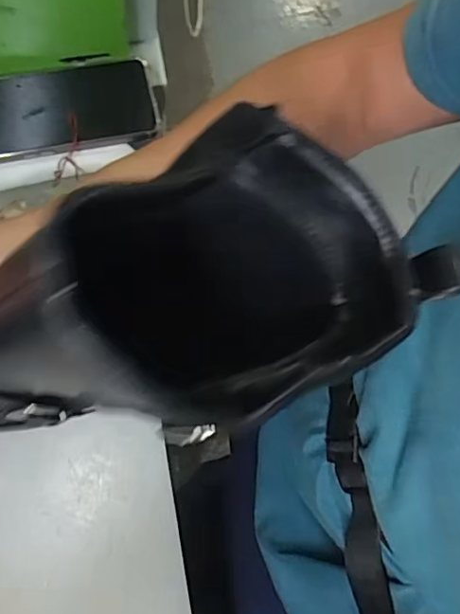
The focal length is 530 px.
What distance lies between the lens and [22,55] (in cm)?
39.2

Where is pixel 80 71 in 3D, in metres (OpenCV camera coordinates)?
(-0.125, -0.198, 0.415)

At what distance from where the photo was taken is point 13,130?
0.479 metres

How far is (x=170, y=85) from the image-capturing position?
1418 millimetres

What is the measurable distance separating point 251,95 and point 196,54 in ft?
3.954

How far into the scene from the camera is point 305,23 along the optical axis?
147.8 centimetres

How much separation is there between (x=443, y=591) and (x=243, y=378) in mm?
243

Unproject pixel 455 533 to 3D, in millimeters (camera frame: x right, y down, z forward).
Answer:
(108, 109, 295)

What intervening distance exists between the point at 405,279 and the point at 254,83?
0.699 ft

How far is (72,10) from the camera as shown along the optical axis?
36.1cm

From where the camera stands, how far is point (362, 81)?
0.334 metres

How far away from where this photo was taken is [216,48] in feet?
4.621

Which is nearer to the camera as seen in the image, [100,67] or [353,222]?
[353,222]

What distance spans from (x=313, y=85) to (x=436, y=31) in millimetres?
74

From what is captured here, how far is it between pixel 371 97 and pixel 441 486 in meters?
0.228

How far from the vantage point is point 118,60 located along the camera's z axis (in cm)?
41.9

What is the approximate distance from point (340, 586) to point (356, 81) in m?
0.355

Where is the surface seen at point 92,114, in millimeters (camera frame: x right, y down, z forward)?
(-121, -170, 440)

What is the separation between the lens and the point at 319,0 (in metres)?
1.479
